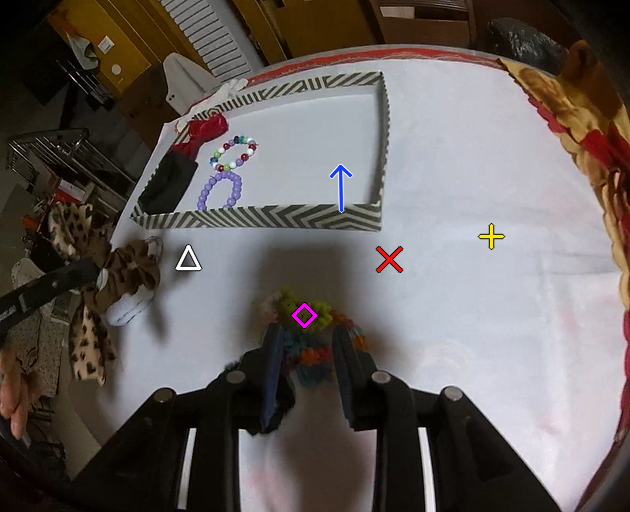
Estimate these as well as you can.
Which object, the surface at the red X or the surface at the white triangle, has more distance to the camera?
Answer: surface at the white triangle
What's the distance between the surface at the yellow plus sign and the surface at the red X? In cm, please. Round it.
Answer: 9
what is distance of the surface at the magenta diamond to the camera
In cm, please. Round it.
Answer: 17
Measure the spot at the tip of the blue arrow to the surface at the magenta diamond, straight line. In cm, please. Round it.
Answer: 15
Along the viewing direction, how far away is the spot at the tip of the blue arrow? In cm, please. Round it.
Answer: 22
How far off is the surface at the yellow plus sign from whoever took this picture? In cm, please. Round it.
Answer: 15
